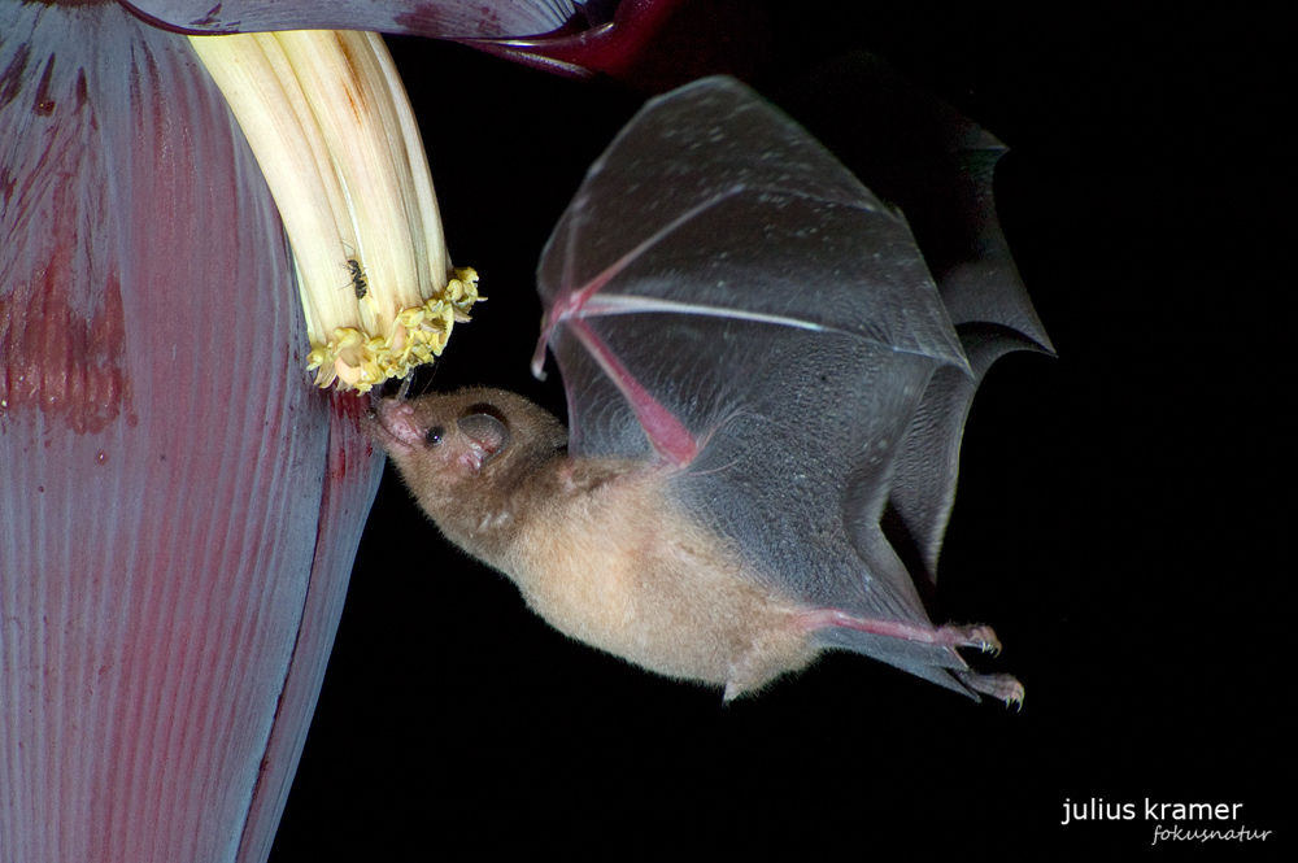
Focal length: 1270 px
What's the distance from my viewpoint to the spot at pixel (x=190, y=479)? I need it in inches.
Somewhere near 6 inches.
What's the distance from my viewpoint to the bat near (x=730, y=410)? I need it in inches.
Somewhere near 7 inches.
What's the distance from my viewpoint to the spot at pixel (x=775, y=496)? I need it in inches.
Somewhere near 7 inches.
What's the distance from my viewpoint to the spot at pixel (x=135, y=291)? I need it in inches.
Somewhere near 6 inches.
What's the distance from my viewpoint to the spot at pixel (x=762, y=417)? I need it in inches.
Somewhere near 7 inches.
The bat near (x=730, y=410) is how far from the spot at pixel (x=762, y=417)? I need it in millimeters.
Around 5 millimeters.
